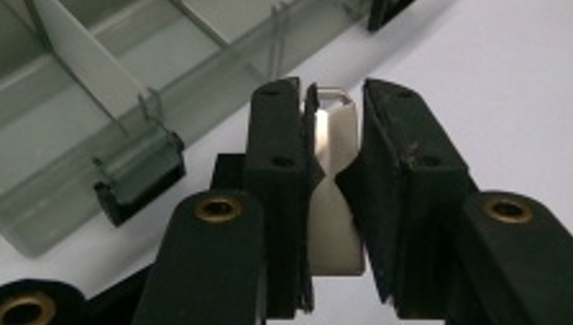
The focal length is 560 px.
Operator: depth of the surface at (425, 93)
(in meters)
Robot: Somewhere near 0.204 m.
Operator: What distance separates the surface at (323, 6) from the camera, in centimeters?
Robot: The depth is 18.0 cm.
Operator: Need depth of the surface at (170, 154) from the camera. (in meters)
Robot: The depth is 0.156 m.
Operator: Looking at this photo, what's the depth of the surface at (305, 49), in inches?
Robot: Roughly 7.8 in from the viewpoint.
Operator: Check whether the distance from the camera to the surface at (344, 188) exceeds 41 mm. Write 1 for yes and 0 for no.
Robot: 1
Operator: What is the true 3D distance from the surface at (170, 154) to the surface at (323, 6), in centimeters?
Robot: Around 7.1 cm, point to point.
